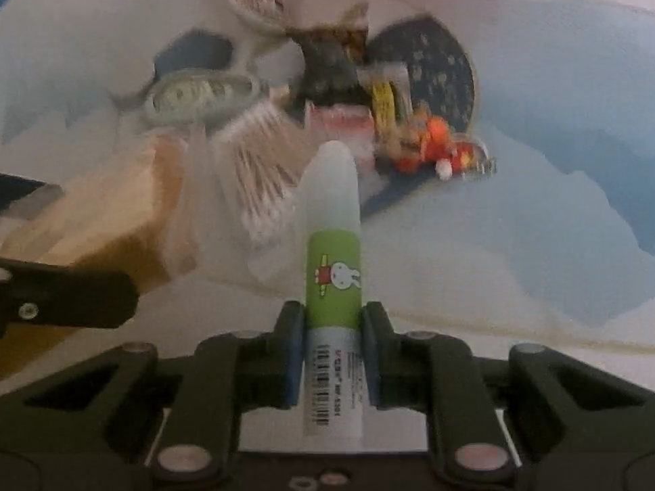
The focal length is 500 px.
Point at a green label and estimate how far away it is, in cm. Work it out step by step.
Pixel: (332, 290)
Edge pixels: (306, 279), (360, 279)
Apparent size = 360 − 306 = 54 px
Actual size ≈ 1.6 cm
Depth = focal length × actual size / apparent size = 500 × 1.6 / 54 = 14.8 cm
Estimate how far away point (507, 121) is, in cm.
28.6
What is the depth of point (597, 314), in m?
0.21
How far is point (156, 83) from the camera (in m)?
0.35
